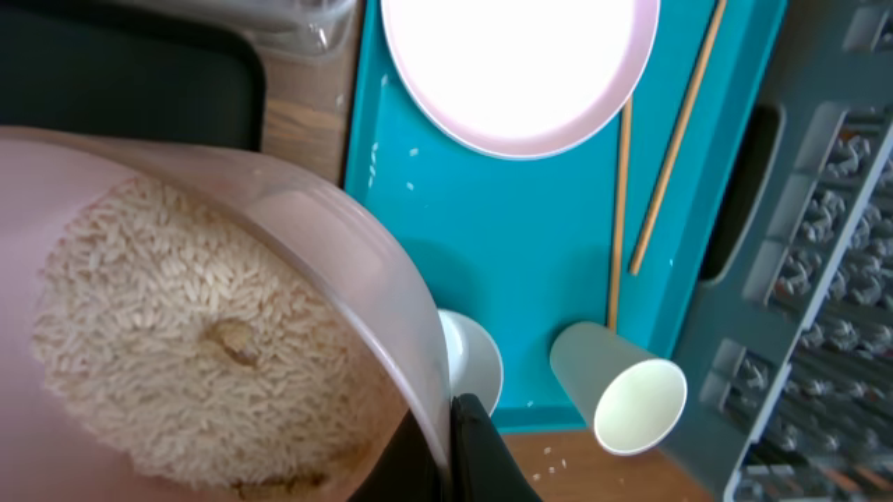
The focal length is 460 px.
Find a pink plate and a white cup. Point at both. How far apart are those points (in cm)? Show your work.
Pink plate: at (519, 70), depth ≈ 30.3 cm
White cup: at (593, 363), depth ≈ 32.8 cm
Gap across the image ≈ 21.0 cm
Depth gap = 32.8 − 30.3 = 2.5 cm
Total distance = √(gap across the image² + depth gap²) = √(21.0² + 2.5²) = 21.1 cm
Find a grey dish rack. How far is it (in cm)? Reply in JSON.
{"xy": [783, 434], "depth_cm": 38.0}
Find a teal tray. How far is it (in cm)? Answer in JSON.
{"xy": [497, 222], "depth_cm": 33.5}
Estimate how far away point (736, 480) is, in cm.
35.2
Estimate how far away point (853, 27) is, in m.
0.31
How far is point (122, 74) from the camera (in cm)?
24.4
